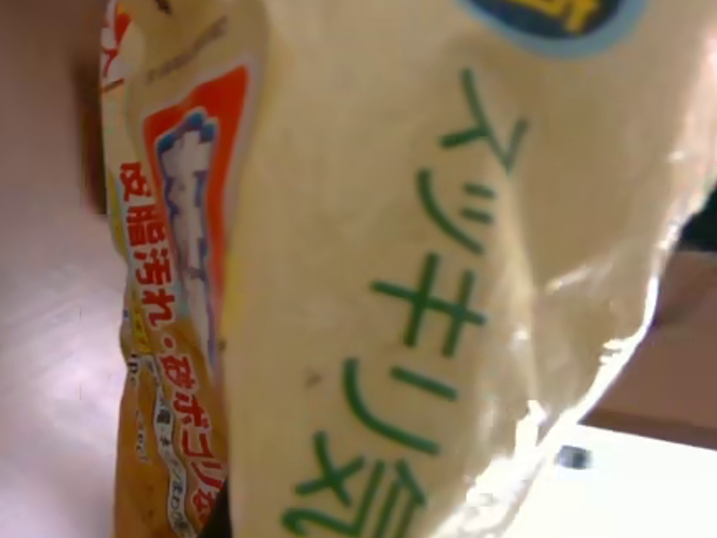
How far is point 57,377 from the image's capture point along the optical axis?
26.7 cm

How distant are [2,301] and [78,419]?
0.083 m

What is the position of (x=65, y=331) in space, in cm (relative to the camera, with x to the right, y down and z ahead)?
(-15.7, 3.3, 27.1)

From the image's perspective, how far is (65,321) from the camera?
271 mm

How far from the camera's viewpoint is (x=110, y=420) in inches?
11.96

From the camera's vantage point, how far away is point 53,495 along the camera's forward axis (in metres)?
0.270

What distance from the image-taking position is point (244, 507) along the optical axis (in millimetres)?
62

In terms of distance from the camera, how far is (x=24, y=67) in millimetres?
239

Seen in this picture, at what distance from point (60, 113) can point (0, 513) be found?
0.202 m

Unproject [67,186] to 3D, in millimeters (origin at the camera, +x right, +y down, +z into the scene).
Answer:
(-152, -43, 266)

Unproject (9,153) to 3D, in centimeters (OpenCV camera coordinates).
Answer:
(-16.4, -5.5, 23.5)

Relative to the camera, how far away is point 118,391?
1.010 feet

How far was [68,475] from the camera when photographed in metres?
0.278

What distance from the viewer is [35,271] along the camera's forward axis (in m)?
0.252

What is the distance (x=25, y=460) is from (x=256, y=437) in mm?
258
